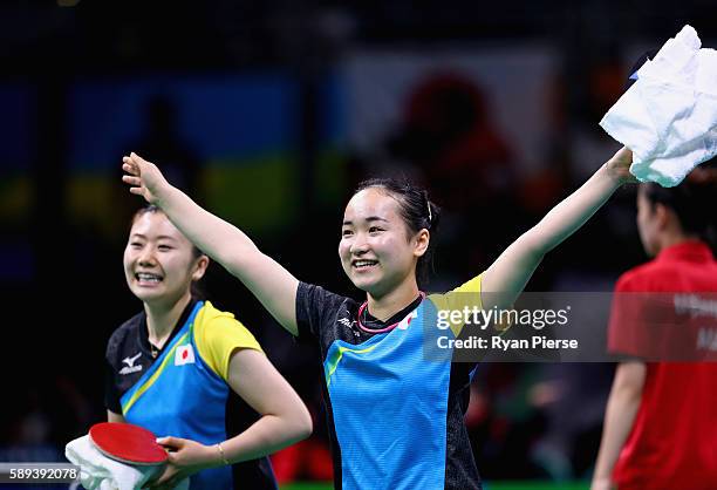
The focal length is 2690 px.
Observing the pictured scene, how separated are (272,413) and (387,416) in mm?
1330

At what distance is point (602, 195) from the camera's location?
8086mm

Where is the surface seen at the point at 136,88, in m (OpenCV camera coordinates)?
(-1.69, -1.19, 20.42)

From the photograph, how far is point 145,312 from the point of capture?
1076 centimetres

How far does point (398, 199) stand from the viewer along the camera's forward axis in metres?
8.97

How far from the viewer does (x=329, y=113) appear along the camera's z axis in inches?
800

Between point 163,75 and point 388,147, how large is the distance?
181 centimetres

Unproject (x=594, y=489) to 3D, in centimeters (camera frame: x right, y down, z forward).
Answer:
(103, 107, 1178)

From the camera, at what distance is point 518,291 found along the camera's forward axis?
8398 mm

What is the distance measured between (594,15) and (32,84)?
4310 millimetres

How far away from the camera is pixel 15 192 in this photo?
20.6 meters

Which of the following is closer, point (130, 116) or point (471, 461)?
point (471, 461)

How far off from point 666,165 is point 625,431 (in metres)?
4.17

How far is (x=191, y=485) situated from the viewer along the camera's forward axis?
10.0 meters

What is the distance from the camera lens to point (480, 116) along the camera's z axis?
20.5 m

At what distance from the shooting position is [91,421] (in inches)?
727

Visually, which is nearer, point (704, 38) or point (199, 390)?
point (199, 390)

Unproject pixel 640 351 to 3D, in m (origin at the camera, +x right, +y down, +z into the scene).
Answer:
(1.25, 0.47, 11.96)

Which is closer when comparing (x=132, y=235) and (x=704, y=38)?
(x=132, y=235)

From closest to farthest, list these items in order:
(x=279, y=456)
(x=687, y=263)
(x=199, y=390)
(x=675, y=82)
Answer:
(x=675, y=82) → (x=199, y=390) → (x=687, y=263) → (x=279, y=456)

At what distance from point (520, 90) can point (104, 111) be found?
319 centimetres

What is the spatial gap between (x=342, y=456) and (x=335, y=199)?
37.5ft

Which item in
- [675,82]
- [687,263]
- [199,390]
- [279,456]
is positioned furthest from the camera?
[279,456]
